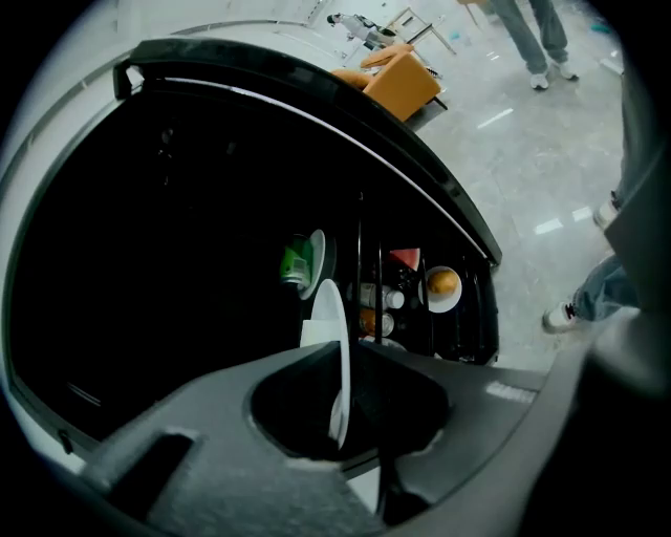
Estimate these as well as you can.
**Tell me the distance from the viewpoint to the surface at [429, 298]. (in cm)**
42.4 cm.

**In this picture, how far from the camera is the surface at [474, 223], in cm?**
28.7 cm.

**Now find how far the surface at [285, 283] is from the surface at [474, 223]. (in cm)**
42.6 cm.

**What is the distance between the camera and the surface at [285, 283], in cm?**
28.8 cm.

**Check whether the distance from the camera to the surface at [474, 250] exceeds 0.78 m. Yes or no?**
No.

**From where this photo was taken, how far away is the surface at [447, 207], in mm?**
247 mm.

